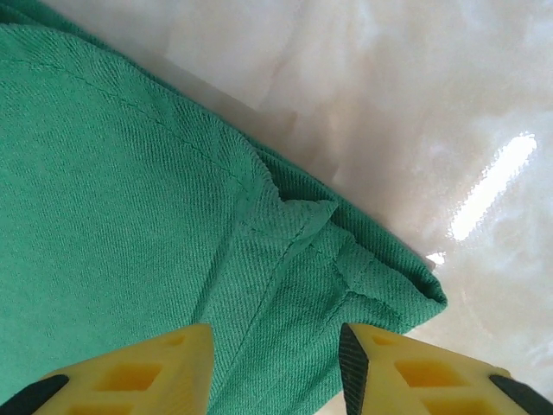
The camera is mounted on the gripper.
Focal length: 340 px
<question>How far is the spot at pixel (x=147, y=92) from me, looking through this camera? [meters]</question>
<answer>Looks like 0.111 meters.</answer>
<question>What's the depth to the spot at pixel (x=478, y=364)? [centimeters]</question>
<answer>Close to 6.7 centimeters.</answer>
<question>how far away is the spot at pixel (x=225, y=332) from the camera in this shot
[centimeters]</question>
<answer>I'd estimate 12.8 centimeters.</answer>
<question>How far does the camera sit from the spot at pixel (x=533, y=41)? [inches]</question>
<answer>It's 3.4 inches away.</answer>
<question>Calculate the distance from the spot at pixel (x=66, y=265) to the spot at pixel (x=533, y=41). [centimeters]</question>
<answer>18.6 centimeters</answer>
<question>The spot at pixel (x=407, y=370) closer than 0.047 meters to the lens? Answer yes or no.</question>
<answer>no</answer>
